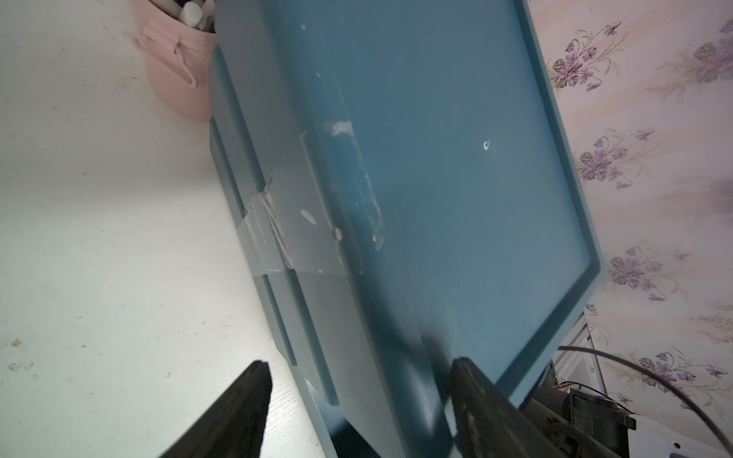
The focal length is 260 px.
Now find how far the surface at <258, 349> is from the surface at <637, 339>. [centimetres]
approximately 83 centimetres
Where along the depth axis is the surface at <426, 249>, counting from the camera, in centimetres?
approximately 10 centimetres
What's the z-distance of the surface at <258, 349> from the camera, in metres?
approximately 0.26 metres
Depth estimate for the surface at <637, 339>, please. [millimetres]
approximately 598 millimetres
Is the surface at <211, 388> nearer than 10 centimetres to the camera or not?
no
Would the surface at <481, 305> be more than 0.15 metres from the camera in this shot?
no
